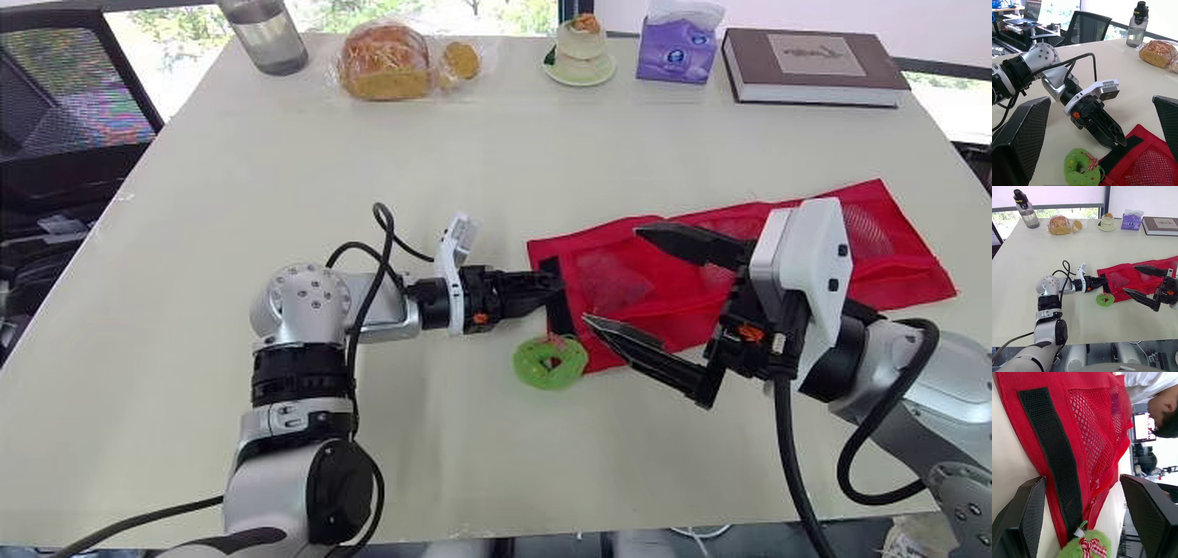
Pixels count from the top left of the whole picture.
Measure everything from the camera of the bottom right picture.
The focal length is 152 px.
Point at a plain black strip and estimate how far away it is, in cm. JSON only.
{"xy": [1054, 461], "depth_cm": 10.5}
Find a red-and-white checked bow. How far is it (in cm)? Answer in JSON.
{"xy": [1092, 546], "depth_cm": 10.6}
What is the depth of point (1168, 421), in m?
0.795
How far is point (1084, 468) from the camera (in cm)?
12.7
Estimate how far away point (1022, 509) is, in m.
0.067
